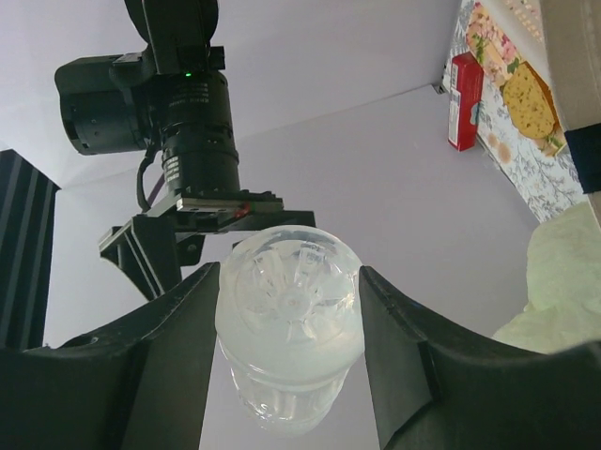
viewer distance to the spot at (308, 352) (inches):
5.2
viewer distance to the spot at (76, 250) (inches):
32.4
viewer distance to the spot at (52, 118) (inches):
29.4
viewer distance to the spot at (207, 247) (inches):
30.6
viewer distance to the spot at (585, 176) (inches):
7.9
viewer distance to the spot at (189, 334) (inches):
3.9
